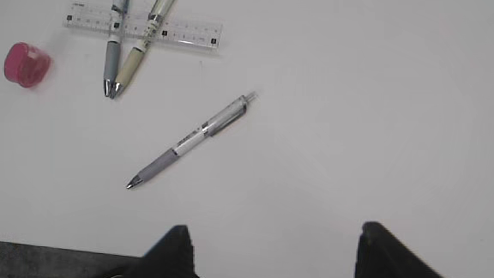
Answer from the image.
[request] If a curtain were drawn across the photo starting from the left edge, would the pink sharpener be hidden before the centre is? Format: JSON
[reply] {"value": "yes"}
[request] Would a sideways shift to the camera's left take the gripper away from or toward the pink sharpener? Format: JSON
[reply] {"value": "toward"}
